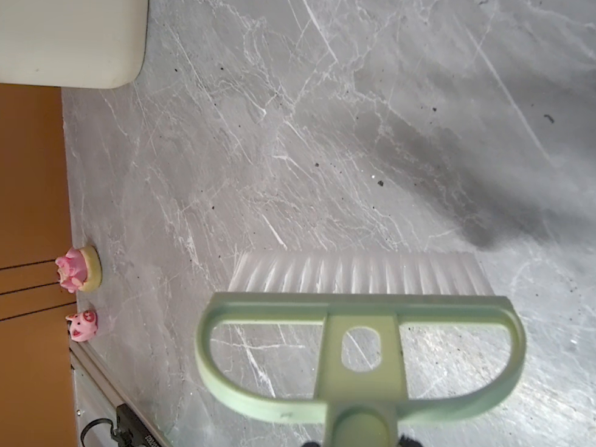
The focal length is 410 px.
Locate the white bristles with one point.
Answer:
(360,275)

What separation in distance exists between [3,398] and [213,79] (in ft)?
2.08

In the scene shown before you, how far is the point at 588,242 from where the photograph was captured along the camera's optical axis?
143 millimetres

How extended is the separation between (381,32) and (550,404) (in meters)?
0.18

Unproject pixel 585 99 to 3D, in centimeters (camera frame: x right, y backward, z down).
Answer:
(10.8, -14.0, -4.4)

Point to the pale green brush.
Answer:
(360, 387)

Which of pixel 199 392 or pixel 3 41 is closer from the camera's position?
pixel 3 41

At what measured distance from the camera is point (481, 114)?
17.0 cm

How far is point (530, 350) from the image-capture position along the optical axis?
0.17m

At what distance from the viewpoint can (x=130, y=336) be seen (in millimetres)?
524

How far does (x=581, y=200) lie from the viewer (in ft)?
0.47

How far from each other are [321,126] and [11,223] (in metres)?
0.57

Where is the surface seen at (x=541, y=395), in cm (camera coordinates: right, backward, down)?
(10.6, -16.3, 7.0)

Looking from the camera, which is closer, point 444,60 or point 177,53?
point 444,60

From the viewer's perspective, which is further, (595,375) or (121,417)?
(121,417)

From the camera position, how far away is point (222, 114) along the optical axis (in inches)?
12.63

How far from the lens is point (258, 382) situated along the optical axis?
32.9cm

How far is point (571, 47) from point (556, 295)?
0.09 metres

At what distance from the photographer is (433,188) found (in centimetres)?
19.2
